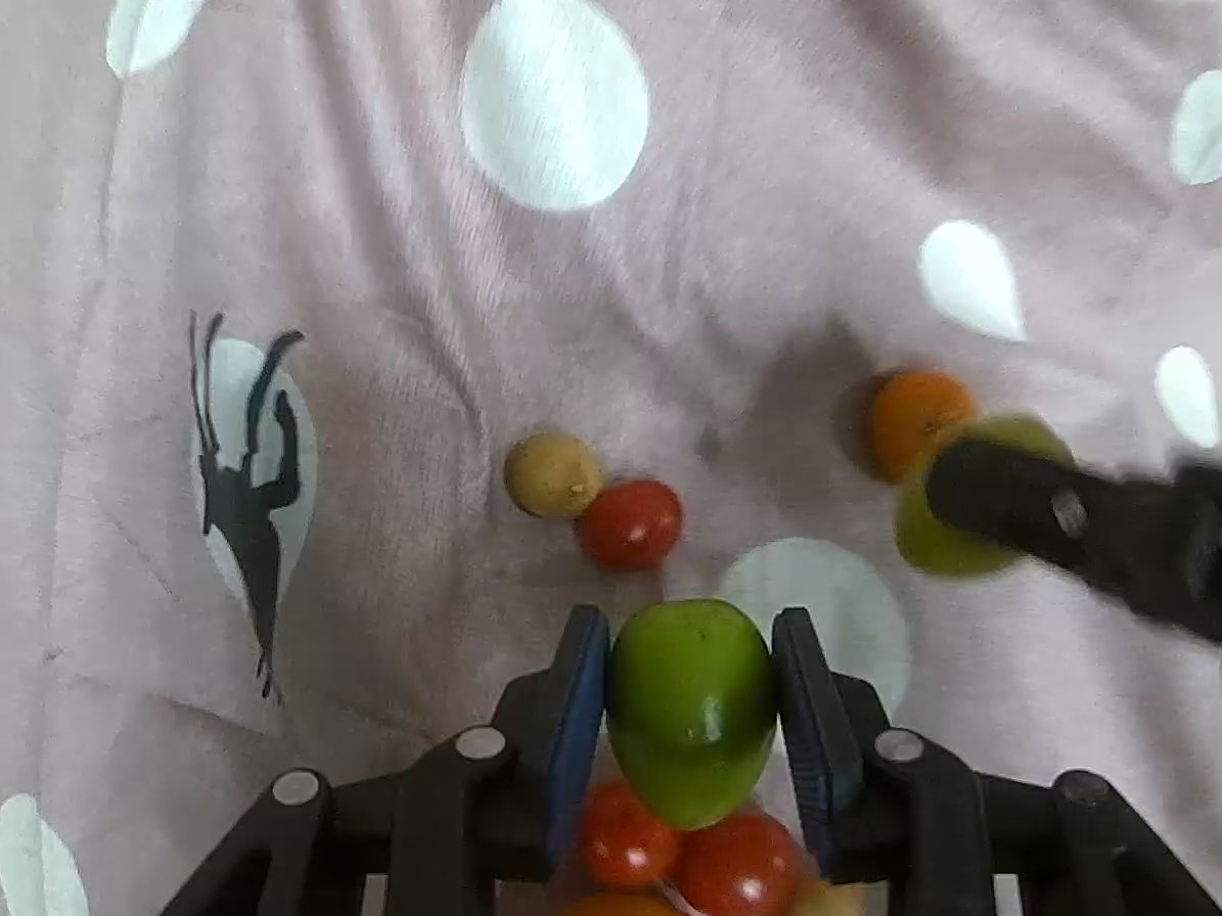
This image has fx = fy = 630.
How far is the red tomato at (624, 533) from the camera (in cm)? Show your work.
Physical span ≈ 2.5 cm
Endpoints: (599, 564), (666, 485)
Apparent span = √((666 − 599)² + (564 − 485)²) = 104 px
Distance from the camera = focal length × physical span / apparent span = 630 × 2.5 / 104 = 15.1 cm
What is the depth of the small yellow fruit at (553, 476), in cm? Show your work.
Physical span ≈ 2.1 cm
Endpoints: (553, 432), (553, 518)
Apparent span = 518 − 432 = 86 px
Distance from the camera = focal length × physical span / apparent span = 630 × 2.1 / 86 = 15.4 cm
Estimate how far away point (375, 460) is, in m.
0.108
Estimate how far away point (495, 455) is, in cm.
14.3
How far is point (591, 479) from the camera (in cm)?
14.9
